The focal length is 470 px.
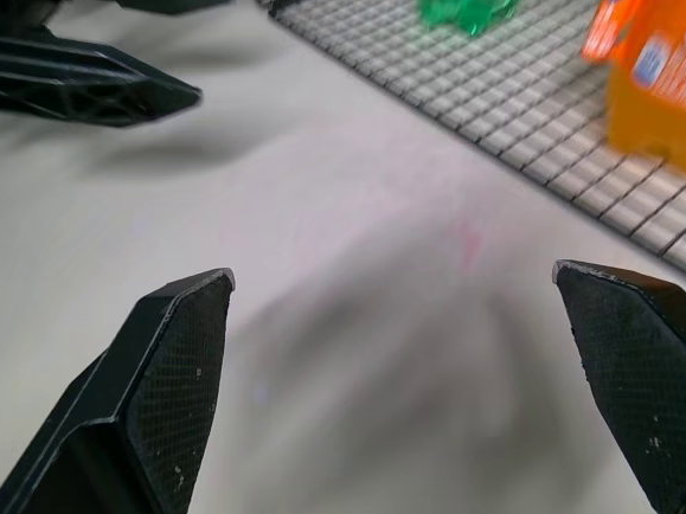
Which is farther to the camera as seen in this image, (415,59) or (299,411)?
(415,59)

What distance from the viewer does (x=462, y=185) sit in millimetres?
193

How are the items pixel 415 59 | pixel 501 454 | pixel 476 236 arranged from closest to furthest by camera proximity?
1. pixel 501 454
2. pixel 476 236
3. pixel 415 59

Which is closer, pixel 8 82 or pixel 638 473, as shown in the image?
pixel 638 473

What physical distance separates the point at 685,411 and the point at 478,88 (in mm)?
203

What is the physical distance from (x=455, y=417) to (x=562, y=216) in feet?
0.31

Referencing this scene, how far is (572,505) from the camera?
111 millimetres

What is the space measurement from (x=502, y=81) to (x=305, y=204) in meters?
0.13

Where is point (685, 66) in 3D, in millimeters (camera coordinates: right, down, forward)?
(120, -67, 162)

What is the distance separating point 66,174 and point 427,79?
182 millimetres

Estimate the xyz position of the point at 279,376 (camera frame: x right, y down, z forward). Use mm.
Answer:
(-20, 37, 145)

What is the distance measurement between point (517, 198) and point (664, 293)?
11.8 centimetres

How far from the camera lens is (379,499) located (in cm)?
12.1

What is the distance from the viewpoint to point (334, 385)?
142 mm

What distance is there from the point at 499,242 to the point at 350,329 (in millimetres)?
66

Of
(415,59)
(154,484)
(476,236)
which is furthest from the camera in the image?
(415,59)

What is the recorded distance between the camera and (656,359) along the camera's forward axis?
0.228ft

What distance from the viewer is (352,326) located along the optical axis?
0.15 metres

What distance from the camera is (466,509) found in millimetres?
117

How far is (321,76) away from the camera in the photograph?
0.25 meters

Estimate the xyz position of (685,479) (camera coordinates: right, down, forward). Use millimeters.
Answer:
(48, 31, 64)

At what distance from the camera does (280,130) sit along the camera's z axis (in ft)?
0.73
